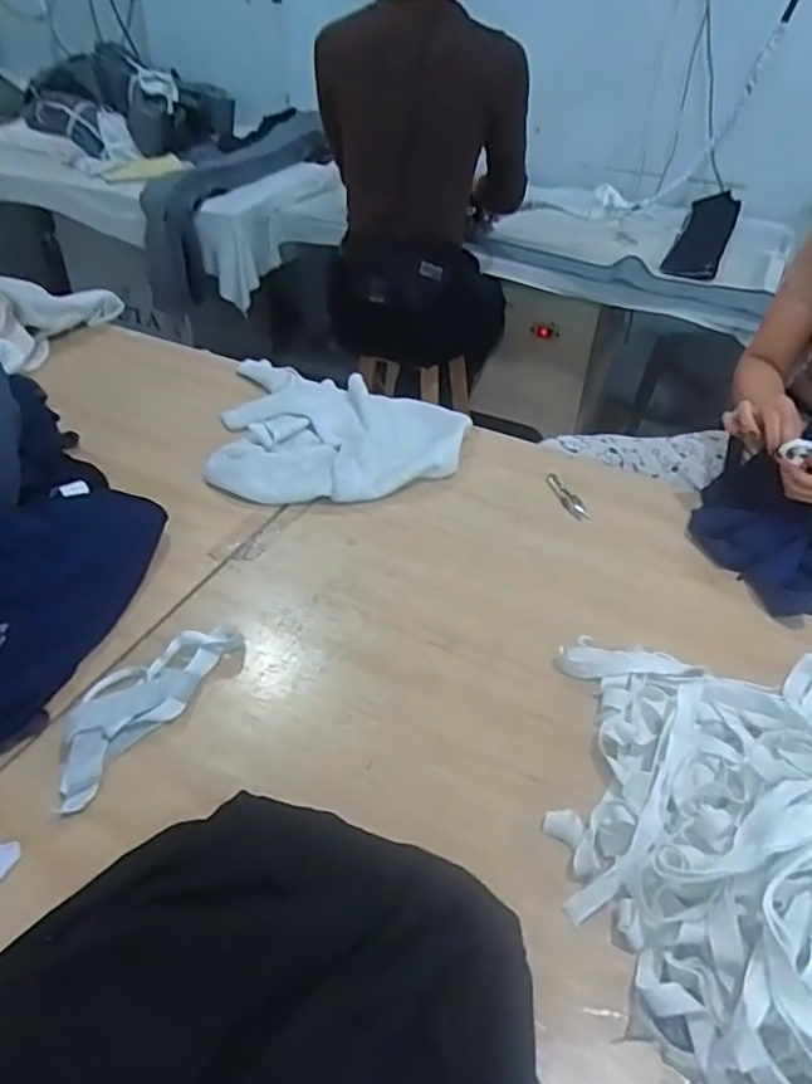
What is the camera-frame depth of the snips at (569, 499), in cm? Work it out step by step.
Edges: (546, 477), (588, 518)
Real size across the view ≈ 8.4 cm
Size in the image = √((588 - 546)² + (518 - 477)²) = 59 px
Focal length ≈ 710 px
Depth = focal length · real size / size in the image = 710 · 8.4 / 59 = 101.1 cm
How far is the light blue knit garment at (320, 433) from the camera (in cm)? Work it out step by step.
Edges: (221, 421), (459, 456)
Real size across the view ≈ 37.7 cm
Size in the image = √((459 - 221)² + (456 - 421)²) = 241 px
Depth = focal length · real size / size in the image = 710 · 37.7 / 241 = 111.1 cm
